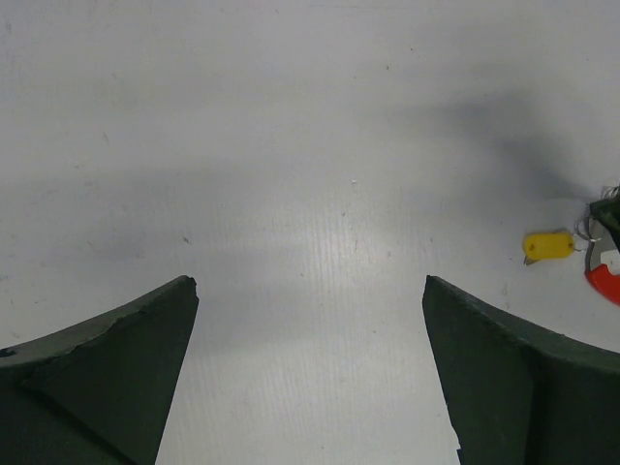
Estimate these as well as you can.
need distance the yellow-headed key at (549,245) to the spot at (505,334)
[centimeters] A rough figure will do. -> 29 cm.
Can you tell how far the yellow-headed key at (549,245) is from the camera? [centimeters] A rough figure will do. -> 33 cm.
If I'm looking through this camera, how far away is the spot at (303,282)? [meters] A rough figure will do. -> 0.29 m.
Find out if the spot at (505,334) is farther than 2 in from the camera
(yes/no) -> Yes.
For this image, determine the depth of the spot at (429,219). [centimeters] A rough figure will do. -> 31 cm.
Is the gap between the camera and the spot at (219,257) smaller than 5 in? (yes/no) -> No.
